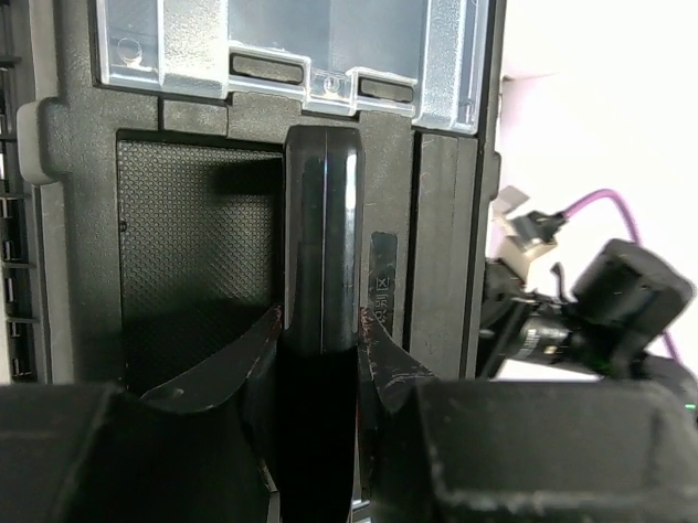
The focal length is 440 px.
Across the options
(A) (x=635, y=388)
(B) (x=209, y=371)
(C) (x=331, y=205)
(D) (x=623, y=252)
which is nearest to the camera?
(A) (x=635, y=388)

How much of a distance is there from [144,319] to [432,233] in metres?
0.119

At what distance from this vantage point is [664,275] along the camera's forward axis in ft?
1.052

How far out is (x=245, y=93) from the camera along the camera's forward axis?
14.0 centimetres

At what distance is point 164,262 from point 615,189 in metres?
0.695

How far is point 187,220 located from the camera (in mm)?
136

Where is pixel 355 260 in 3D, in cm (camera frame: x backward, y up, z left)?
(-11.2, 0.0, -0.2)

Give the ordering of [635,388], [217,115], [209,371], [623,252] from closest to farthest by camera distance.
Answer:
[635,388] → [209,371] → [217,115] → [623,252]

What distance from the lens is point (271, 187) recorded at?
151 mm

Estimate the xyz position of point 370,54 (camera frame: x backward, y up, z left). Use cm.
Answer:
(-16.0, 7.6, -0.8)

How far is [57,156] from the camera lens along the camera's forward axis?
0.115m

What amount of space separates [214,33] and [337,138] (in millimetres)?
60

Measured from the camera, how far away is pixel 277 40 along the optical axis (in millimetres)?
145

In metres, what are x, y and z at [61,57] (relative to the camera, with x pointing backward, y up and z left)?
(-0.113, 0.054, 0.076)

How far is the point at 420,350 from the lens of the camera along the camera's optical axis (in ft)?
0.644

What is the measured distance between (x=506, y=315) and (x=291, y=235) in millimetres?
245

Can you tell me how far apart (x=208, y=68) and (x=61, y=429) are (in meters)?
0.126

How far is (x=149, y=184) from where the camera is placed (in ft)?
0.420

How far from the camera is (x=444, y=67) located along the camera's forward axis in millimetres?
172

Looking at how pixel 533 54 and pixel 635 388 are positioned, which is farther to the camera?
pixel 533 54

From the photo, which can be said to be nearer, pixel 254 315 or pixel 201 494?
pixel 201 494

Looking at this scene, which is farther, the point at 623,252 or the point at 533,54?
the point at 533,54

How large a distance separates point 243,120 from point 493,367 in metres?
0.275
